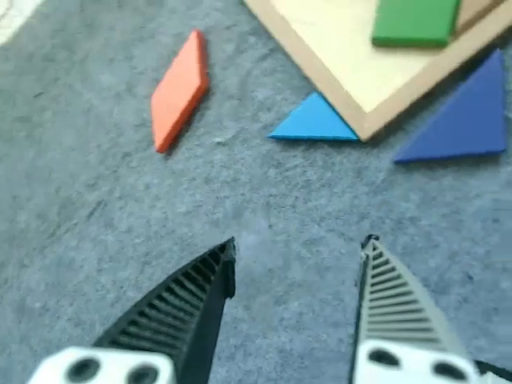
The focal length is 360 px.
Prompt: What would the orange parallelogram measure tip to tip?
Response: 6.2 cm

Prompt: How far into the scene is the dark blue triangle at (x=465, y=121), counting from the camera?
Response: 16.9 cm

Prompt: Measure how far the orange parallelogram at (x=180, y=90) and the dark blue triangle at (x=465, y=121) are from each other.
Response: 15.5 cm

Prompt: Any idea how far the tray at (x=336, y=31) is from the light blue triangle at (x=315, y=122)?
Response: 5.1 cm

